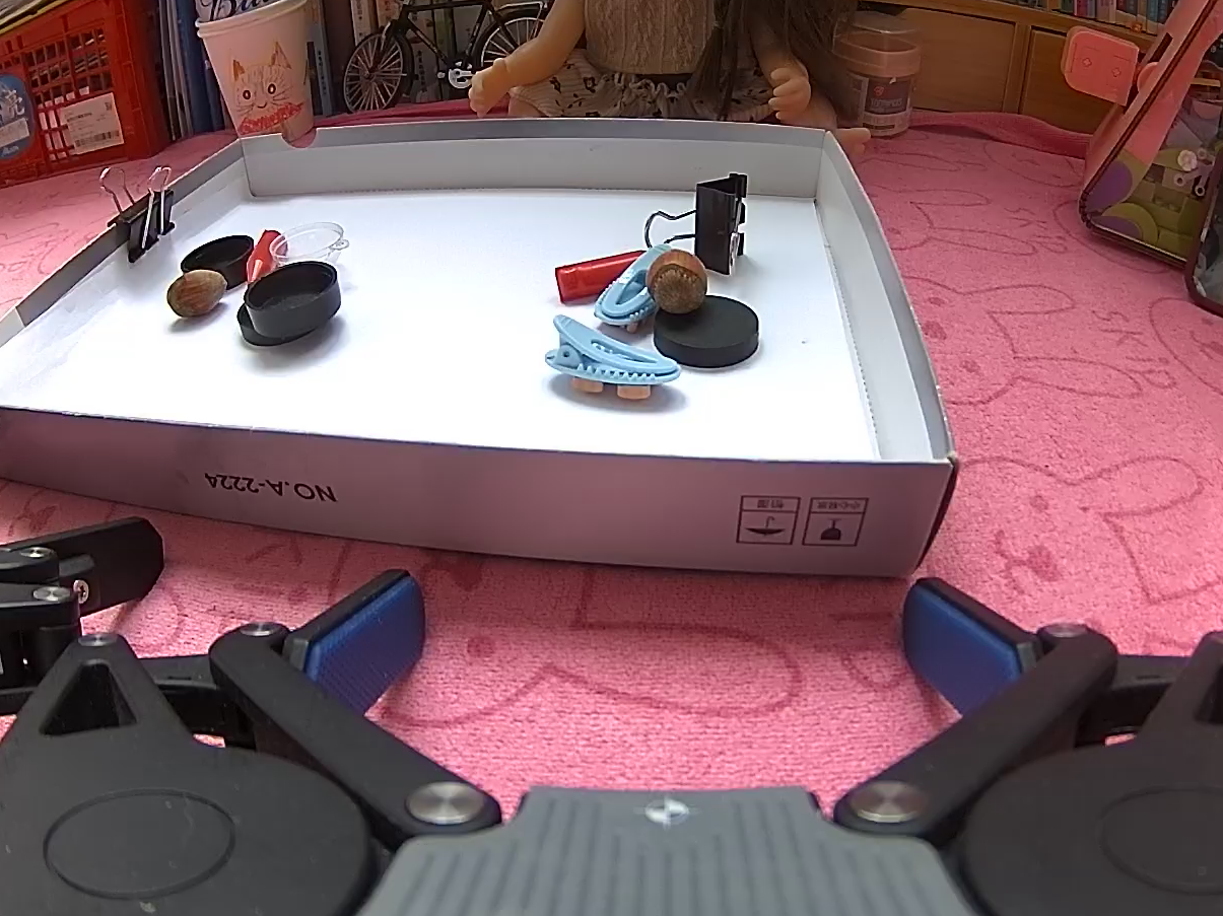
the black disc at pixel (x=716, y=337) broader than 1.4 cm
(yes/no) yes
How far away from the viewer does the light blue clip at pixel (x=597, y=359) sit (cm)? roughly 21.2 cm
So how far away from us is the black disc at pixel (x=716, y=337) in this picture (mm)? roughly 229 mm
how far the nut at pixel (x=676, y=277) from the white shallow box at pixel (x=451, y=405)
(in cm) roughly 7.8 cm
